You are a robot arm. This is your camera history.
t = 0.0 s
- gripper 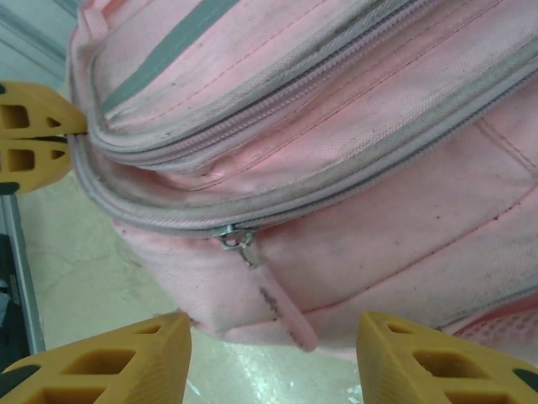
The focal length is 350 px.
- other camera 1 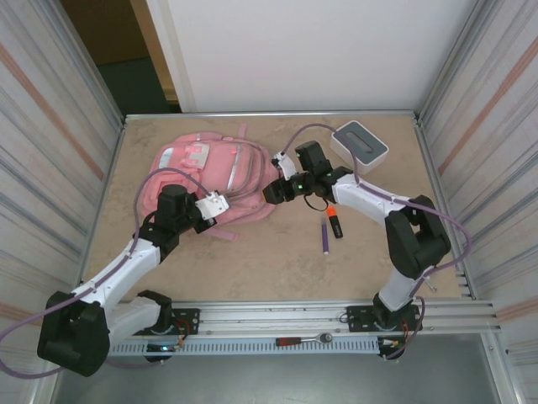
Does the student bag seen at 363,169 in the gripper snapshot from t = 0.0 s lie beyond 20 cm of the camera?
No

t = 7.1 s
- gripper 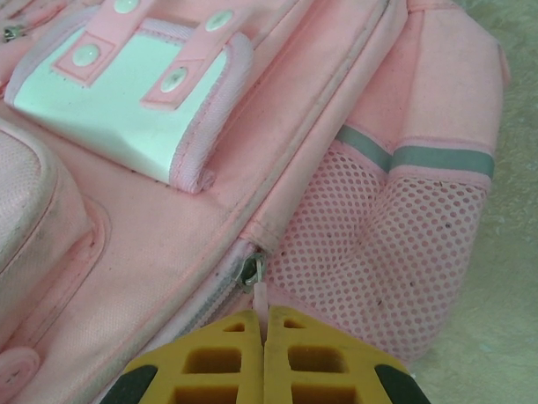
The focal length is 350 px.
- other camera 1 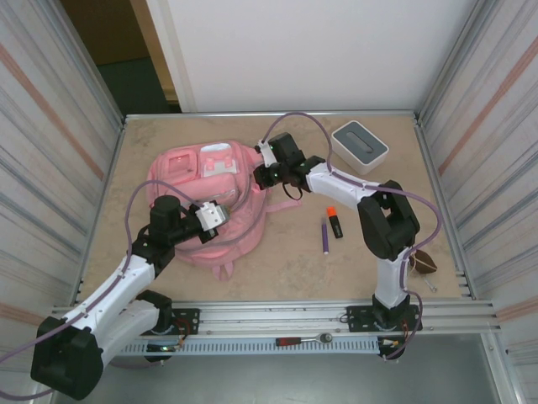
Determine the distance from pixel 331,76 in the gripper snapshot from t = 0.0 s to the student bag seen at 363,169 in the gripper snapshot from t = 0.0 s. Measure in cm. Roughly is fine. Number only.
3

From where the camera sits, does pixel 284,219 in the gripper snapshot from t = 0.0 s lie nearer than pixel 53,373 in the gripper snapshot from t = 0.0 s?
No

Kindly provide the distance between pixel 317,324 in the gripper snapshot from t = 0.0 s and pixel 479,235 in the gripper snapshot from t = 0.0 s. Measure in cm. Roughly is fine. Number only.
6

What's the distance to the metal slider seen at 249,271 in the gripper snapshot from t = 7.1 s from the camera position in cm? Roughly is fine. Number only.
11

